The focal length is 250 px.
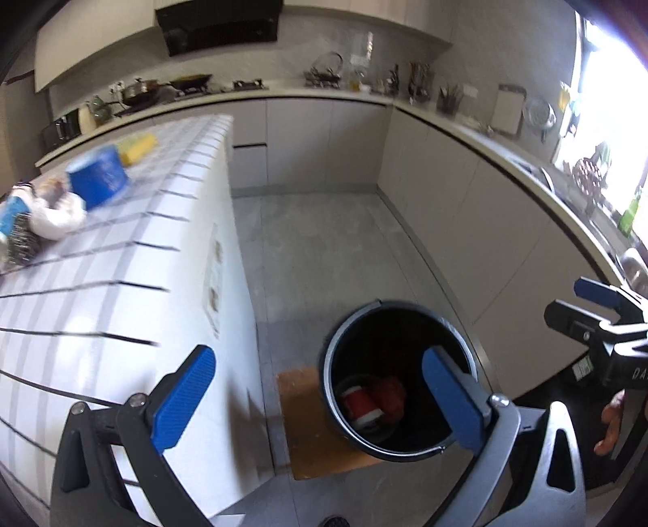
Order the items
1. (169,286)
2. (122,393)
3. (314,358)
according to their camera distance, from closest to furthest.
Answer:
1. (122,393)
2. (169,286)
3. (314,358)

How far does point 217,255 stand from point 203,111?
136.2 cm

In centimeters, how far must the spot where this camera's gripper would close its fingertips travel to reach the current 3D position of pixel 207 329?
20.5

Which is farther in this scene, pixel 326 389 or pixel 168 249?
pixel 326 389

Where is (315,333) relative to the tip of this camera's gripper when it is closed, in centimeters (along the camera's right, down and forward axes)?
(-0.4, 21.6, 94.1)

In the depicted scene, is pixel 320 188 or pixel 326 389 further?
pixel 320 188

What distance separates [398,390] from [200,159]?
0.544 meters

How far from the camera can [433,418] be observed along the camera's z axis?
1.128 ft

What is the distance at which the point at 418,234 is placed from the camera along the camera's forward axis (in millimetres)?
1431

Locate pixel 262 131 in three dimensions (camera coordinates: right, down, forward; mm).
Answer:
(-352, -942, 1381)

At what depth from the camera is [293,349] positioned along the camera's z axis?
1011mm

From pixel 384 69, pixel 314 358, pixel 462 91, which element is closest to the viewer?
pixel 314 358

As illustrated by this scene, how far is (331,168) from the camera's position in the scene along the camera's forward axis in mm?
1698

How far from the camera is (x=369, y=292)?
1.241m

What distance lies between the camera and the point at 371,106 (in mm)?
1346

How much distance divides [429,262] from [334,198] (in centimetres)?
86.4

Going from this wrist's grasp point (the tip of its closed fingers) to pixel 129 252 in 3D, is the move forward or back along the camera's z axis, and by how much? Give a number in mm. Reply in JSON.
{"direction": "forward", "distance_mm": 22}

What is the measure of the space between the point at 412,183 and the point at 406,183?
7.1 centimetres

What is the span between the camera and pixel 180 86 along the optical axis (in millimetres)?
1136

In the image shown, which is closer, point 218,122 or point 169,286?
point 169,286

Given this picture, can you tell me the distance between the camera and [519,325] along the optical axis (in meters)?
0.731

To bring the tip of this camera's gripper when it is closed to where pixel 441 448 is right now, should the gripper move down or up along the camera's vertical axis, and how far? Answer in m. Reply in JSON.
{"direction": "down", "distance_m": 0.178}

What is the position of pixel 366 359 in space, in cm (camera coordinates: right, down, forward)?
(10.2, 16.9, 48.2)

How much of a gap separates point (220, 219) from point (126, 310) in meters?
0.347

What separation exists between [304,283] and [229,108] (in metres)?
1.171

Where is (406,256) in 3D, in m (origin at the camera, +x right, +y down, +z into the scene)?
(0.553, -0.125, 1.448)

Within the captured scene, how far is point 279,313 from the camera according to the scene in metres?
1.122
